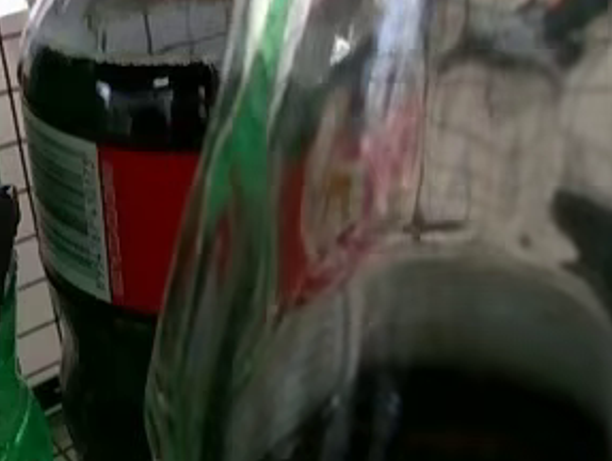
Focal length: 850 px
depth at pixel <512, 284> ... 63 millimetres
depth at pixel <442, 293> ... 64 millimetres
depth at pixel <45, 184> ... 148 millimetres
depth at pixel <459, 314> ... 63 millimetres
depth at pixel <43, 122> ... 140 millimetres
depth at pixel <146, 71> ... 130 millimetres
